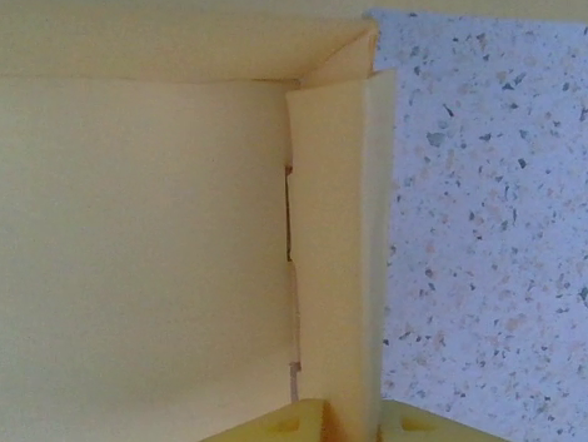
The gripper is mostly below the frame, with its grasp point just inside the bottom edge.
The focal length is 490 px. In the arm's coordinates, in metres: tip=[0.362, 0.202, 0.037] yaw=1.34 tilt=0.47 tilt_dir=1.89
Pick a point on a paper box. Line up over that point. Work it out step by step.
Paper box: at (144, 268)
Where the gripper would land: (349, 423)
Gap right in the image ~ -0.033 m
Gap up in the image ~ 0.029 m
Image right, in the arm's axes = (cos(yaw), sin(yaw)) = (cos(1.34), sin(1.34)) = (0.229, 0.973)
Image up, in the arm's axes = (-sin(yaw), cos(yaw)) = (-0.973, 0.229)
Move = gap right * image right + gap up * image up = -0.033 * (0.229, 0.973) + 0.029 * (-0.973, 0.229) = (-0.036, -0.025) m
Goal = tip + move = (0.362, 0.202) + (-0.036, -0.025) = (0.326, 0.177) m
Distance to move = sqrt((-0.036)**2 + (-0.025)**2) = 0.044 m
Lined up before moving (within 0.02 m)? 0.044 >= 0.02, so no
